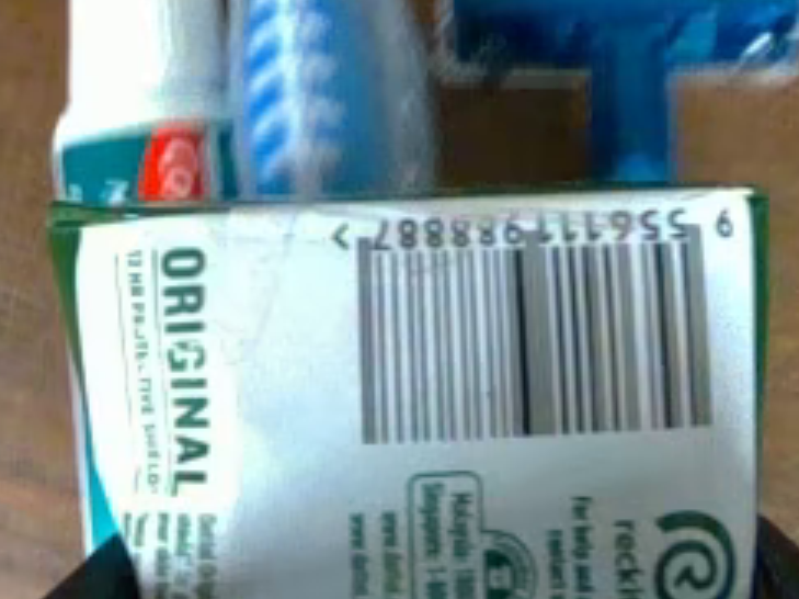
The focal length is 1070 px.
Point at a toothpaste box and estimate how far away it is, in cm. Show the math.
Location: (422, 393)
Edge pixels: (105, 489), (753, 484)
Span in the image = √((753 − 105)² + (489 − 484)²) = 648 px
True span ≈ 5.0 cm
Depth = focal length × true span ÷ span in the image = 1070 × 5.0 ÷ 648 = 8.3 cm
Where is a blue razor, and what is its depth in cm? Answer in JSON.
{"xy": [632, 31], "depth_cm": 12.3}
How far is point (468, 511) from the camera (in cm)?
8.0
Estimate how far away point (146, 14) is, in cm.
12.1
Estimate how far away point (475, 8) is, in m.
0.124
